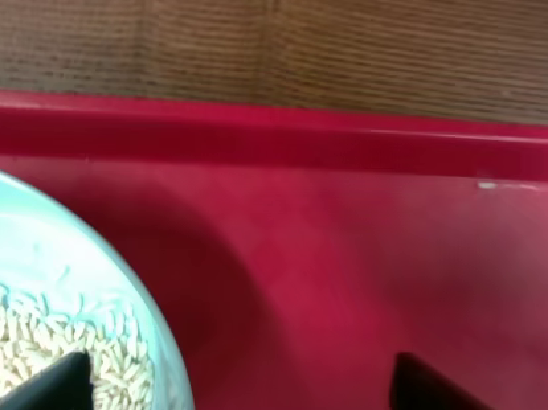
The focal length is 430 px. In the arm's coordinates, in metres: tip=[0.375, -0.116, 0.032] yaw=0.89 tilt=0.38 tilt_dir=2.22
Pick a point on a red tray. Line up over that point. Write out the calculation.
Red tray: at (363, 261)
Going straight down, the gripper lands at: (229, 321)
Error right in the image: about 0.043 m
Error up in the image: about 0.018 m
Image right, in the arm's axes = (cos(yaw), sin(yaw)) = (cos(0.89), sin(0.89)) = (0.629, 0.777)
Image up, in the arm's axes = (-sin(yaw), cos(yaw)) = (-0.777, 0.629)
Move = error right * image right + error up * image up = 0.043 * (0.629, 0.777) + 0.018 * (-0.777, 0.629) = (0.013, 0.045) m
Target = tip + move = (0.375, -0.116) + (0.013, 0.045) = (0.388, -0.071) m
Distance to move = sqrt(0.013^2 + 0.045^2) = 0.047 m
Already lined up (within 0.02 m)? 0.047 >= 0.02, so no
